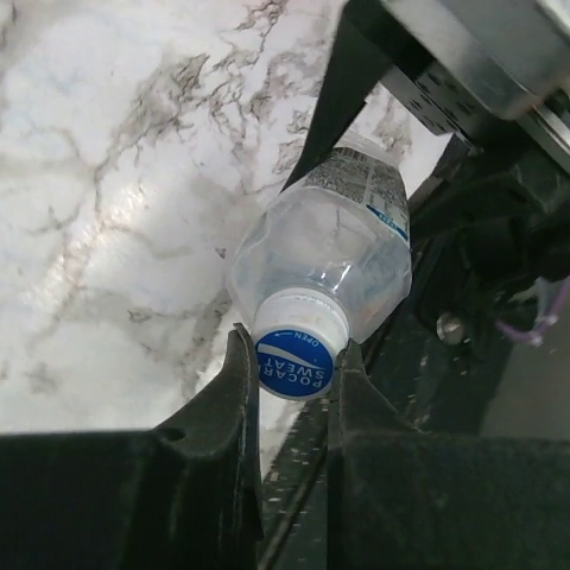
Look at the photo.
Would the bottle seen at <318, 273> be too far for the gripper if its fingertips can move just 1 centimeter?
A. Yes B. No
A.
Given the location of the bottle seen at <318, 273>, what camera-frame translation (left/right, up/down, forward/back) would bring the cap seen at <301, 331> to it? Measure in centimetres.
right: 0.5 centimeters, then up: 1.8 centimeters, then forward: 2.4 centimeters
